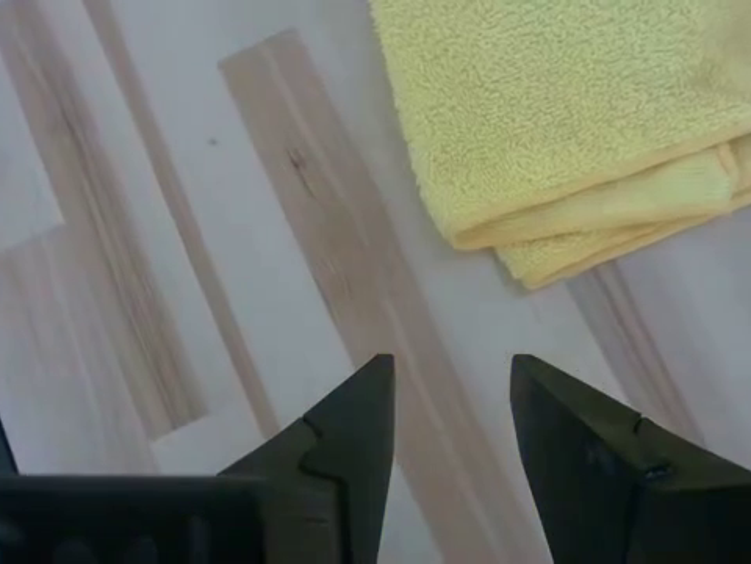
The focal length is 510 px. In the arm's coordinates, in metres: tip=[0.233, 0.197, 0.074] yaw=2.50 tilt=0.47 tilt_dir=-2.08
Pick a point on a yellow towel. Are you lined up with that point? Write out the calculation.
Yellow towel: pixel (610, 118)
Spot straight below the gripper: (448, 356)
Error right in the image ≈ 0.064 m
Error up in the image ≈ 0.094 m
Image right, in the arm's axes = (cos(yaw), sin(yaw)) = (cos(2.50), sin(2.50)) = (-0.801, 0.598)
Image up, in the arm's axes = (-sin(yaw), cos(yaw)) = (-0.598, -0.801)
Move = error right · image right + error up · image up = 0.064 · (-0.801, 0.598) + 0.094 · (-0.598, -0.801) = (-0.107, -0.037) m
Goal = tip + move = (0.233, 0.197) + (-0.107, -0.037) = (0.126, 0.160) m
Distance to move = √((-0.107)² + (-0.037)²) = 0.113 m
Lined up (within 0.02 m)? 0.113 ≥ 0.02, so no
